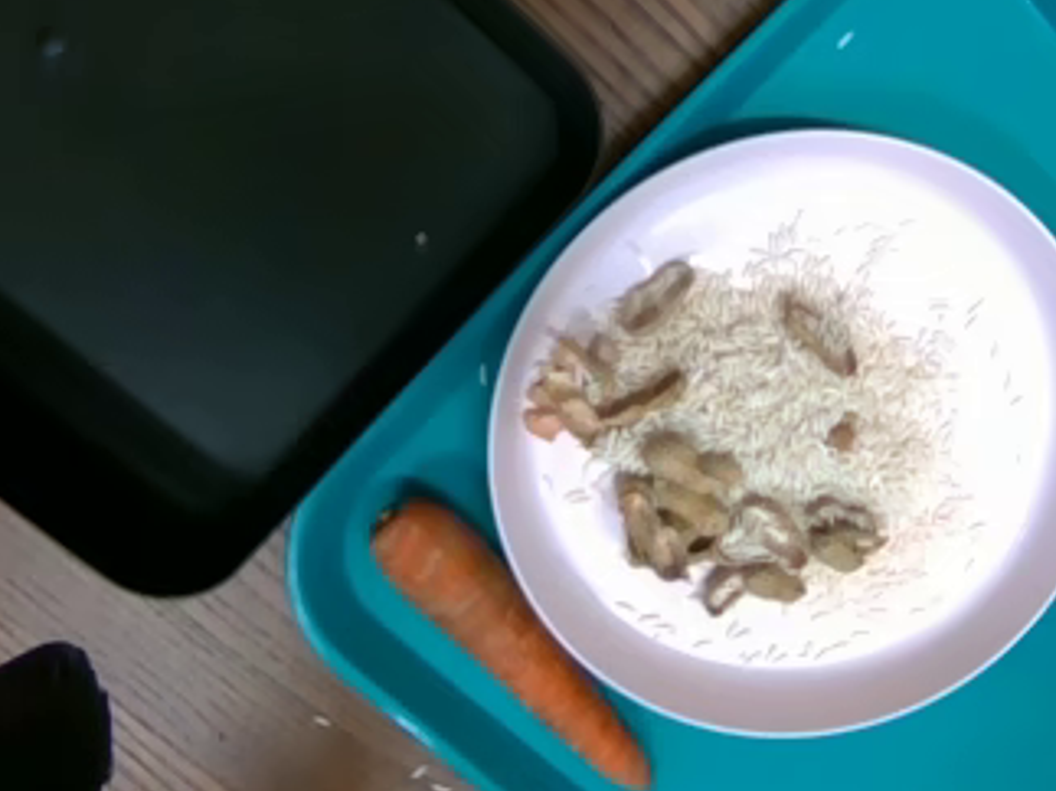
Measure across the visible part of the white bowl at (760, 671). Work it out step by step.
Physical span ≈ 18.8 cm
Edges: (802, 132), (802, 733)
Span in pixels = 733 − 132 = 601 px
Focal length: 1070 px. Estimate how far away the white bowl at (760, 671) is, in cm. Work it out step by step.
Distance from the camera = focal length × physical span / span in pixels = 1070 × 18.8 / 601 = 33.5 cm
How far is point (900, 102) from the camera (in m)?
0.313
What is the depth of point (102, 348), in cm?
31.0
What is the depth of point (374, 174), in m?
0.306
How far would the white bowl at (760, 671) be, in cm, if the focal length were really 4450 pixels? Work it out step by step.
Distance from the camera = focal length × physical span / span in pixels = 4450 × 18.8 / 601 = 139.2 cm
